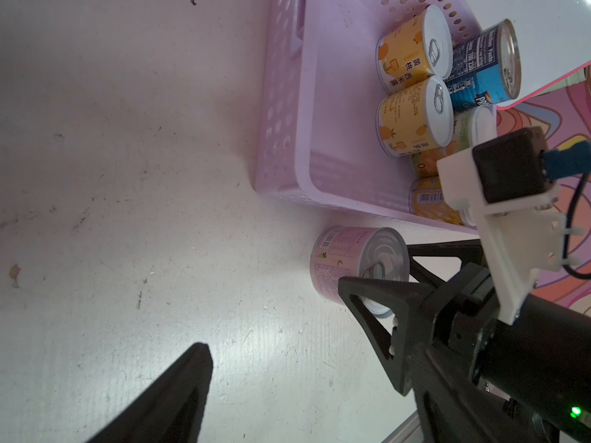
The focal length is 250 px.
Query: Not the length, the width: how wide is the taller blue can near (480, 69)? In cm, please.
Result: Something like 8.7 cm.
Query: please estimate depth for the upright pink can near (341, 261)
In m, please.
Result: 0.215 m, roughly.
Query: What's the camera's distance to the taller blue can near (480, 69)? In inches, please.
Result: It's 11.5 in away.
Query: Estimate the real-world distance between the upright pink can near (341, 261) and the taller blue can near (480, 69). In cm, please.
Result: I'd say 27.5 cm.
